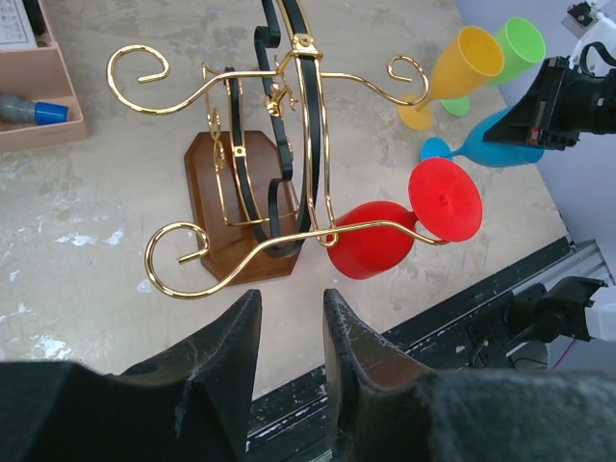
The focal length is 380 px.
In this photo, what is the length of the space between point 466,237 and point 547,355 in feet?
1.61

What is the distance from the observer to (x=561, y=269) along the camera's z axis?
0.72 metres

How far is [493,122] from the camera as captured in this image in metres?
0.51

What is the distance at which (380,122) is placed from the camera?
0.65m

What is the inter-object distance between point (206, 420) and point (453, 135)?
735 mm

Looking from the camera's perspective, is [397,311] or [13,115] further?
[397,311]

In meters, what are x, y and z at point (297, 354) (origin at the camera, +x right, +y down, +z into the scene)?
(-0.020, 0.161, 0.499)

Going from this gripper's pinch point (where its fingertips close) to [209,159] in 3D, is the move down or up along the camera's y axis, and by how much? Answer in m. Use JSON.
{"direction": "up", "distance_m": 0.126}

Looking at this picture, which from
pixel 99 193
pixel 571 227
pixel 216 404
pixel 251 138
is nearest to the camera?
pixel 216 404

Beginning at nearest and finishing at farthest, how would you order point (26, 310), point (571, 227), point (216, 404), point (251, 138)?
1. point (216, 404)
2. point (26, 310)
3. point (251, 138)
4. point (571, 227)

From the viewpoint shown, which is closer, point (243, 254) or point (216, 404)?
point (216, 404)

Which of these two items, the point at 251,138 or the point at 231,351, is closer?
the point at 231,351

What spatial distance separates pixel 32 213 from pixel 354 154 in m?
0.45

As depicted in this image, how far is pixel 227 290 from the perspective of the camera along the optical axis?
0.49 metres

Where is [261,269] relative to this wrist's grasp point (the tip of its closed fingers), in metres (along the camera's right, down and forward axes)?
(-0.060, 0.022, 0.346)

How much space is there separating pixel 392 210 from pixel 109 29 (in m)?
0.47

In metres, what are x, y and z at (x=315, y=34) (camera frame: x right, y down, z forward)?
(0.004, -0.349, 0.648)

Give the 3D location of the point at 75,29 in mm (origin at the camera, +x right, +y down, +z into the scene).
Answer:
(-321, -277, 499)

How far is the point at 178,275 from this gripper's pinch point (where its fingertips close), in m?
0.36

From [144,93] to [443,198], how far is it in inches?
16.79

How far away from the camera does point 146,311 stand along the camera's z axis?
0.45 meters

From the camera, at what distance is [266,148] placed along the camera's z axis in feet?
1.79

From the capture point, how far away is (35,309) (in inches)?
15.99

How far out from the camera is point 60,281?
0.42 metres

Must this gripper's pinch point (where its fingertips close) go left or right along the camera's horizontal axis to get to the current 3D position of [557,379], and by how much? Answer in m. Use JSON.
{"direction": "right", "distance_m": 0.030}

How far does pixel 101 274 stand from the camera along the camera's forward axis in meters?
0.44

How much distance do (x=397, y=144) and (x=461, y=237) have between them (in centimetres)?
38.4
